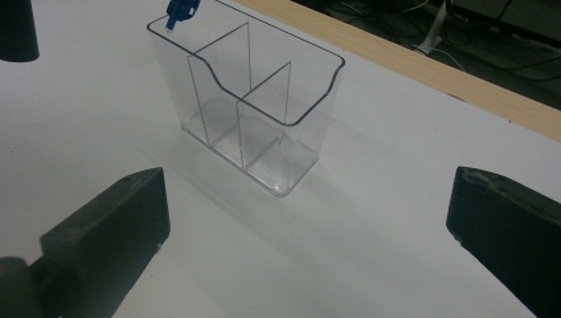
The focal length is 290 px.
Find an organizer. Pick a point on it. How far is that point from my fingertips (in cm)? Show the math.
Where the fingertips would meet: pixel (302, 175), depth ≈ 11.2 cm
Organizer: pixel (252, 77), depth ≈ 23.9 cm
Ahead = object depth − fingertip depth = 23.9 − 11.2 = 12.7 cm
Right of the fingertips ≈ -3.2 cm
Down from the fingertips ≈ -7.4 cm
Distance = √(ahead² + right² + down²) = √(12.7² + (-3.2)² + (-7.4)²) = 15.0 cm
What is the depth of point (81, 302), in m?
0.055
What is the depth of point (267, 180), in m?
0.231
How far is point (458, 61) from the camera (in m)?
1.471
